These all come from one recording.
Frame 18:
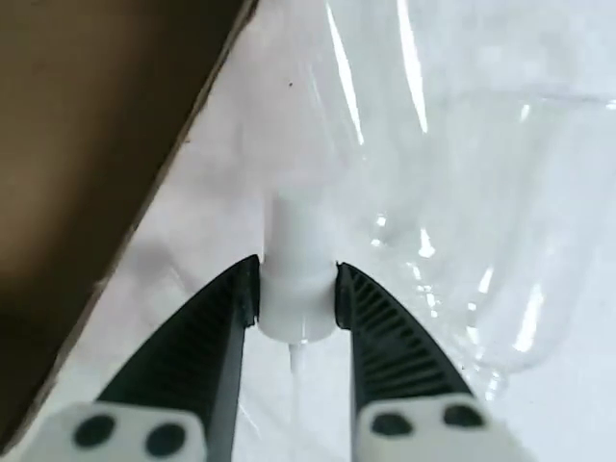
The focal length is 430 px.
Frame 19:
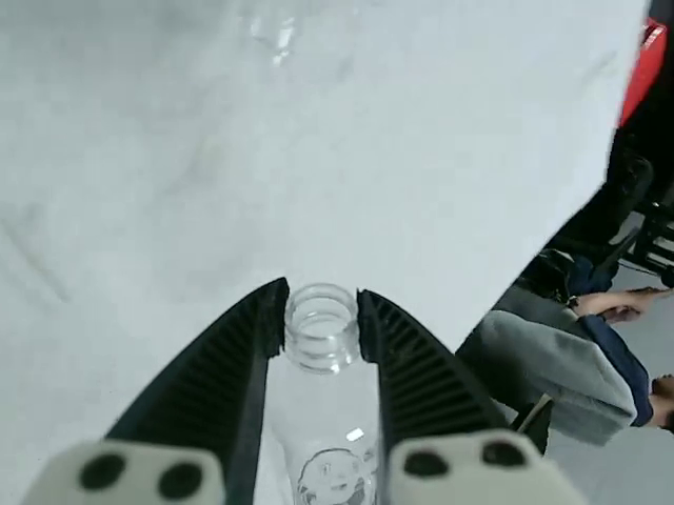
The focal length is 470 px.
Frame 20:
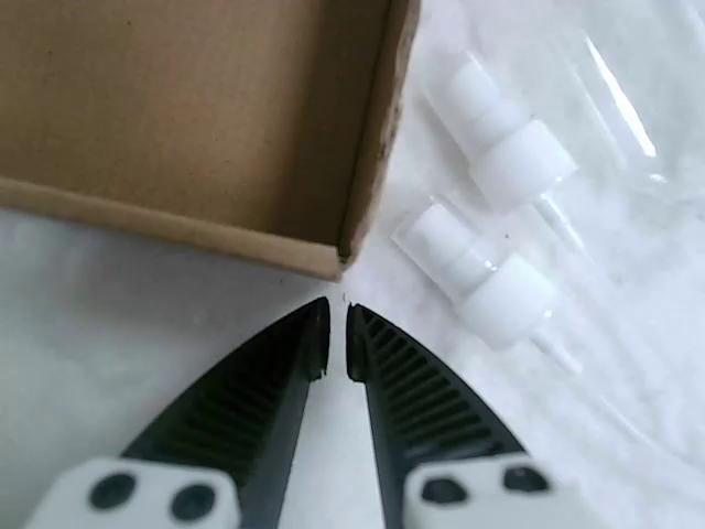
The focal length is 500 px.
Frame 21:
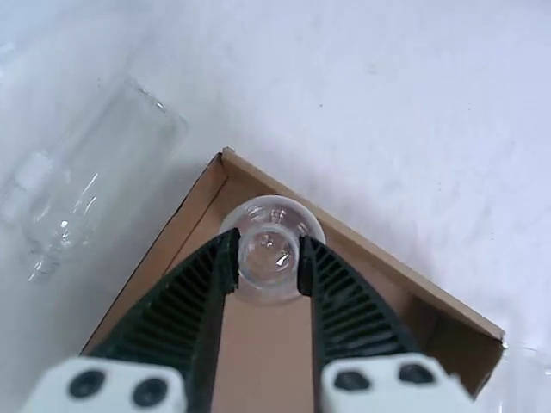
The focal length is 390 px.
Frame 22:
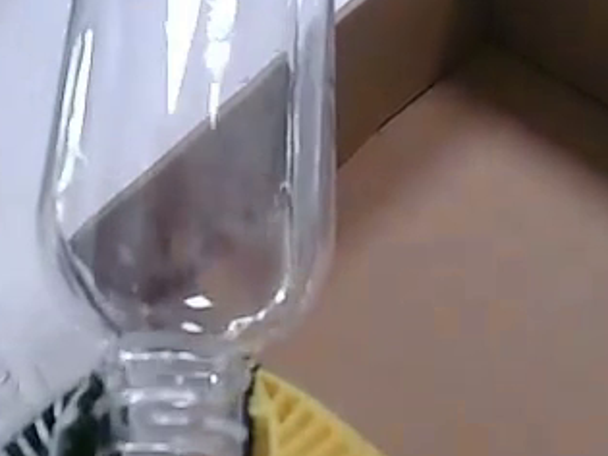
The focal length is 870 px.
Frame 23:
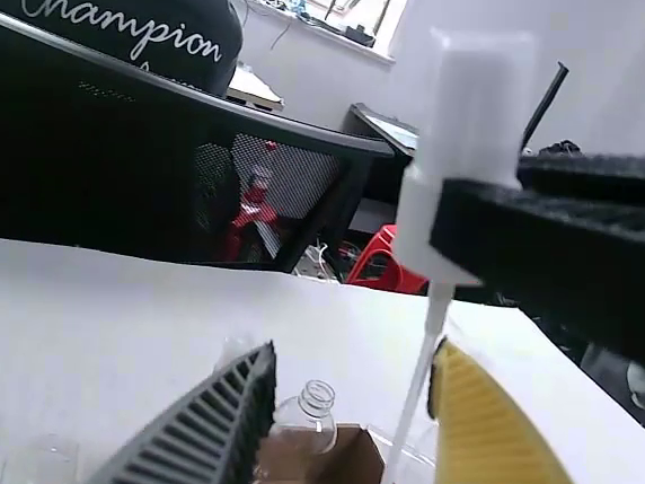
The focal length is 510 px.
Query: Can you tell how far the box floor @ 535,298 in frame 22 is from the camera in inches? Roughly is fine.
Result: ~10 inches.
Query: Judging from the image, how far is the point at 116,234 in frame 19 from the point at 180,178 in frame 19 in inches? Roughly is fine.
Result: ~1 inch.
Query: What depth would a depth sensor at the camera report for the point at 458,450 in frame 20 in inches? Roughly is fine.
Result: ~3 inches.
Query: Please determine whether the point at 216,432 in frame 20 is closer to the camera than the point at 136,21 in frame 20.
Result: Yes.
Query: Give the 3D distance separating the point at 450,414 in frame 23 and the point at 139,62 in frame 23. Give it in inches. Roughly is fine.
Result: ~35 inches.
